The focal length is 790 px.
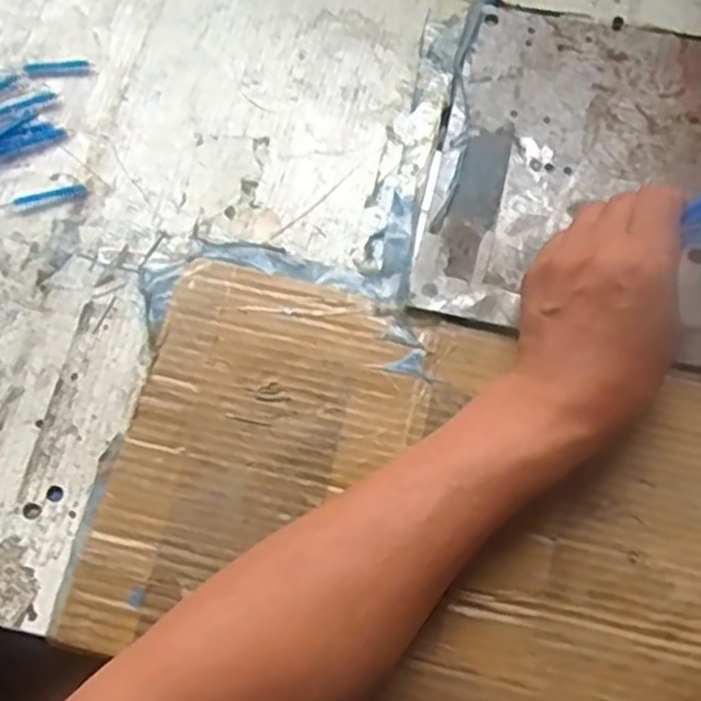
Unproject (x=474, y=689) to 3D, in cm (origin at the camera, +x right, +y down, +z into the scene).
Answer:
(6.2, 16.7, 38.6)

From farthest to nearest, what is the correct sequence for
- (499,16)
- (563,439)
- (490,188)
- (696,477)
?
(499,16)
(490,188)
(696,477)
(563,439)

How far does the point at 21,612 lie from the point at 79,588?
0.109 feet

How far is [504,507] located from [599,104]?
10.82 inches

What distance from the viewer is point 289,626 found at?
0.336 metres

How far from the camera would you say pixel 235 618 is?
0.339 meters

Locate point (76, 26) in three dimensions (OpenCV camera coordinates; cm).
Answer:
(-18.8, -22.3, 55.0)

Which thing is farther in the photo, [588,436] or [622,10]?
[622,10]

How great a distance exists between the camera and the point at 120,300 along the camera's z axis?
47.0 centimetres

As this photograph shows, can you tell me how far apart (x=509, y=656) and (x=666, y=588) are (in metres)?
0.088

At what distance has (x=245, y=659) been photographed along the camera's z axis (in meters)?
0.329

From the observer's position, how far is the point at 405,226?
0.478 metres

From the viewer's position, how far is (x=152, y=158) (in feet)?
1.659

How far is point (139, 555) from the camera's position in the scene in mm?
415

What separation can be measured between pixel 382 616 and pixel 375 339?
0.161m

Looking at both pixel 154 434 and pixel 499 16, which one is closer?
pixel 154 434

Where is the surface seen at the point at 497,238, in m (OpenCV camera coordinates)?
(0.087, -0.066, 0.463)

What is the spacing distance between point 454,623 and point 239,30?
1.338 ft

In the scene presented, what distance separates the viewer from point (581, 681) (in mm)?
384

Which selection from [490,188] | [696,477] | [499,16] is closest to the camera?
[696,477]

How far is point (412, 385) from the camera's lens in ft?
1.445

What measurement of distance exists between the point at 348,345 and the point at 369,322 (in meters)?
0.018

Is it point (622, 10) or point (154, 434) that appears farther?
point (622, 10)
